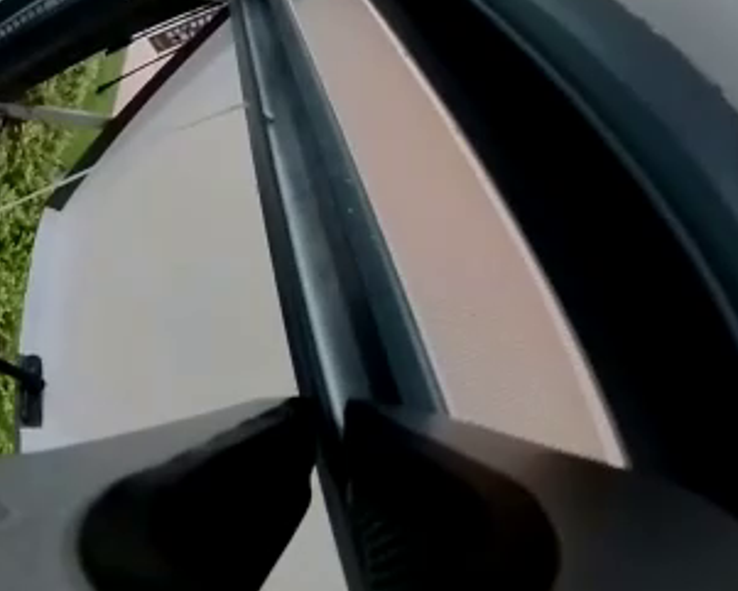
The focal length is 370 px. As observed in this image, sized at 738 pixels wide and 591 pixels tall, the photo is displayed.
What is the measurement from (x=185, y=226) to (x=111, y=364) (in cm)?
20.7

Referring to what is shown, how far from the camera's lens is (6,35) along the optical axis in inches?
11.79

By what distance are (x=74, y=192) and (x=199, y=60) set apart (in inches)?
16.93

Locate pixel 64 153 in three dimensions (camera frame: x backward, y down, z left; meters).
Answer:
(-4.144, -1.920, 4.511)

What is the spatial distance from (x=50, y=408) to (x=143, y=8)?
25.61 inches

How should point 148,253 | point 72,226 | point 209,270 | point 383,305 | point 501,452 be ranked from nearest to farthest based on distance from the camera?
point 501,452
point 383,305
point 209,270
point 148,253
point 72,226

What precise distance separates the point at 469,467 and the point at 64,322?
2.240ft

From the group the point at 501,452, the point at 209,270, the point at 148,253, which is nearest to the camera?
the point at 501,452

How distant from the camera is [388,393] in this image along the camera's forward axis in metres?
0.123

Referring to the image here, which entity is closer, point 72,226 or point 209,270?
point 209,270

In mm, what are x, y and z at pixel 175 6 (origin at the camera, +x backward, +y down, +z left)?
(-397, -422, 288)

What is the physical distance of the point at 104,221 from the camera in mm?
513

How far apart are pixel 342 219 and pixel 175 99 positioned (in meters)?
0.546

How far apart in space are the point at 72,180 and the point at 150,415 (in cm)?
56.7

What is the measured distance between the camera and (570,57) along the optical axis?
0.122 metres

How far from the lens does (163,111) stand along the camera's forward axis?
19.56 inches

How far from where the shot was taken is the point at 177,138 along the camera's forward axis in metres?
0.453

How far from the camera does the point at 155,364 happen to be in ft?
1.232

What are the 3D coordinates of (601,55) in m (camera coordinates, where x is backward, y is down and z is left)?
(-0.115, -0.089, -0.095)

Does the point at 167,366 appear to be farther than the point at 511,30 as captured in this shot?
Yes

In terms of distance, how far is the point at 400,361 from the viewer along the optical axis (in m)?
0.124

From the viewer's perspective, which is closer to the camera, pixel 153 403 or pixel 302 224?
pixel 302 224

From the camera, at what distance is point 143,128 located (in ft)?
1.693
